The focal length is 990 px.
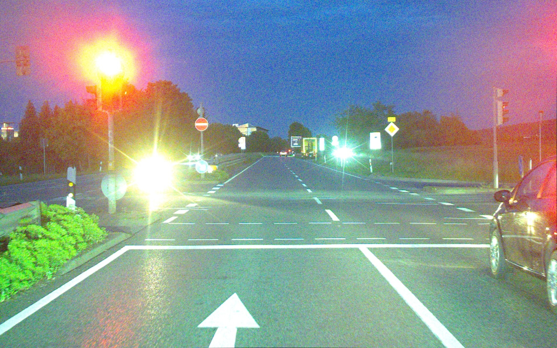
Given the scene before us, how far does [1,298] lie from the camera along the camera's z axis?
373 inches

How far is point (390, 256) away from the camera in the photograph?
45.6 ft

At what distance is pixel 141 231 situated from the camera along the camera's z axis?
17.9 metres

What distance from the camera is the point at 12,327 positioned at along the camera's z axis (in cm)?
826

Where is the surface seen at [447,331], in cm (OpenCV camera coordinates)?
(142, 133, 828)

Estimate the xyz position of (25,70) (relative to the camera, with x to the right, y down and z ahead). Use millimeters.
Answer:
(-11676, -4602, 46207)

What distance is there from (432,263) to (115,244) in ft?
15.7

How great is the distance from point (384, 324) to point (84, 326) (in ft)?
8.40

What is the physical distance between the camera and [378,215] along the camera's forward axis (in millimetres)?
22947

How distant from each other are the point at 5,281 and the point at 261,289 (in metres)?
2.67

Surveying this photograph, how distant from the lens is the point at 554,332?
27.1 ft

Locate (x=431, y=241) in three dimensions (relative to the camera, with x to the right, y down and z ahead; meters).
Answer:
(2.56, 1.16, 16.38)

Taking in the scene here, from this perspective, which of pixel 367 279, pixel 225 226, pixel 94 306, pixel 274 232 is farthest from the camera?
pixel 225 226

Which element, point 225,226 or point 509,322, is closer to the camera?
point 509,322

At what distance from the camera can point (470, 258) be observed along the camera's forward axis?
545 inches

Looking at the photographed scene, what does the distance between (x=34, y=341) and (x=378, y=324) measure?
9.39ft

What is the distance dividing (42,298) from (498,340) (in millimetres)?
4659

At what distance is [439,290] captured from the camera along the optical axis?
10625 millimetres

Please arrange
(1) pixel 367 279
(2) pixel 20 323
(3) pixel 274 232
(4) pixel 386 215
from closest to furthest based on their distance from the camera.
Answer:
(2) pixel 20 323 < (1) pixel 367 279 < (3) pixel 274 232 < (4) pixel 386 215

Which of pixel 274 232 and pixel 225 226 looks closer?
pixel 274 232

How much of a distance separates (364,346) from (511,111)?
97.6ft

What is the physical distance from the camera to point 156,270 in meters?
12.3

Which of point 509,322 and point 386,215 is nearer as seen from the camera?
point 509,322
